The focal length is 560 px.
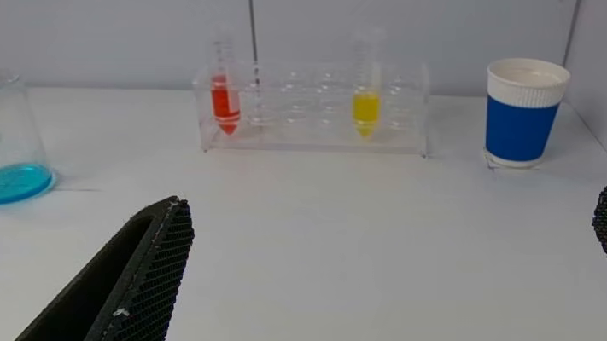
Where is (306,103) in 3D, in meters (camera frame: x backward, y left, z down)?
(-0.697, -0.006, -0.080)

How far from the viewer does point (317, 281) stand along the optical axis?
1.333 ft

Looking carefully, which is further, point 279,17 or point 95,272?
point 279,17

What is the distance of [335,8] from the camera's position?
706mm

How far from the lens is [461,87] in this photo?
0.732 metres

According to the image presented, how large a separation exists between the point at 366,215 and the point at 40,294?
25.9cm

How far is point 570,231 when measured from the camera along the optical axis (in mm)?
447

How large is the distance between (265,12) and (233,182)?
273mm

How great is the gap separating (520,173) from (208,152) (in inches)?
12.51

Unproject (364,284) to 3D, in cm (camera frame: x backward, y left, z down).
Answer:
(-40.0, -4.5, 8.4)

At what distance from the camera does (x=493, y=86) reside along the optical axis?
520mm

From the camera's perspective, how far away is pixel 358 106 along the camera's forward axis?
0.569m

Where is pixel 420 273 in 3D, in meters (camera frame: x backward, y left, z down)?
(-0.409, -0.089, 0.078)

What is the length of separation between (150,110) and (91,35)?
14.4 centimetres

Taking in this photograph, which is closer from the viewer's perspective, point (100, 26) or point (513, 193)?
point (513, 193)

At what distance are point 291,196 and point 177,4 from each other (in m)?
0.343

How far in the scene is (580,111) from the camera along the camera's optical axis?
0.650 meters

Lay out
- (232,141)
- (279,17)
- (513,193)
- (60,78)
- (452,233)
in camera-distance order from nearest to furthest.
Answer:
(452,233) < (513,193) < (232,141) < (279,17) < (60,78)

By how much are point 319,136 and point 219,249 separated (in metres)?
0.208

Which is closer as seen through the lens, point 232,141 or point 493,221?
point 493,221

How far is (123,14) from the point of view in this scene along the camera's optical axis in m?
0.739

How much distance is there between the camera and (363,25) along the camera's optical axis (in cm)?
71.1

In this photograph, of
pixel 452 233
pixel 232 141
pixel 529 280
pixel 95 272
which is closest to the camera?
pixel 95 272
